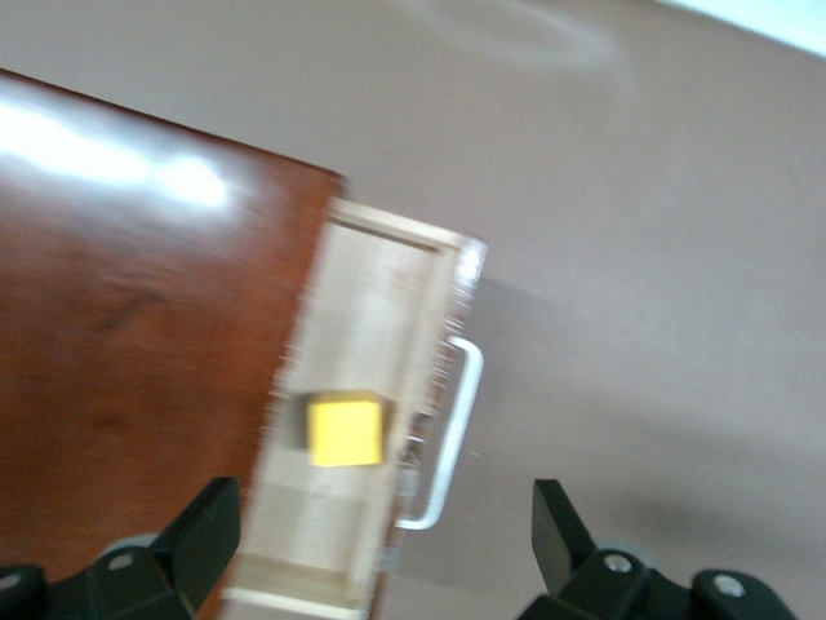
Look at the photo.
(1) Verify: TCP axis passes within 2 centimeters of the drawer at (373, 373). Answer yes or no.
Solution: no
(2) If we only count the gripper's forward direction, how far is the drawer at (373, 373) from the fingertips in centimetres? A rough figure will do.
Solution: about 27 centimeters
